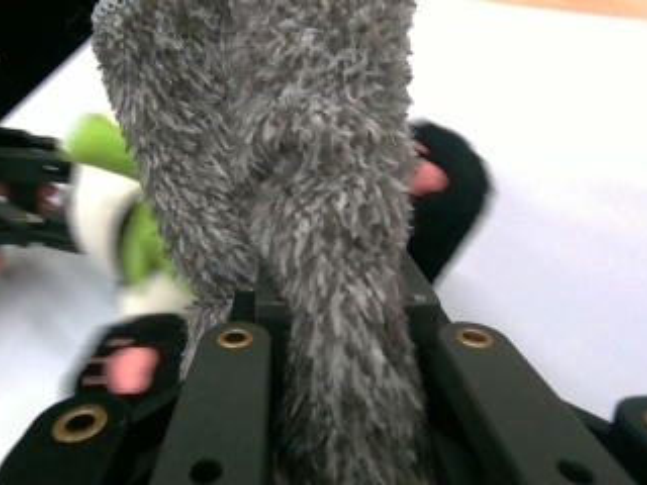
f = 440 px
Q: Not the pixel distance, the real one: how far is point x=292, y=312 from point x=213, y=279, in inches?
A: Looks like 1in.
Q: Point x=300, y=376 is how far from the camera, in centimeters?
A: Somewhere near 7cm.
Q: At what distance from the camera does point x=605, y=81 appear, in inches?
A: 11in from the camera.
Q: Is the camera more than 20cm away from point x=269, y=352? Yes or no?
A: No.
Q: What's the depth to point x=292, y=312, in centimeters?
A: Around 8cm.
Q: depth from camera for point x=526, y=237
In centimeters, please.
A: The depth is 24cm.
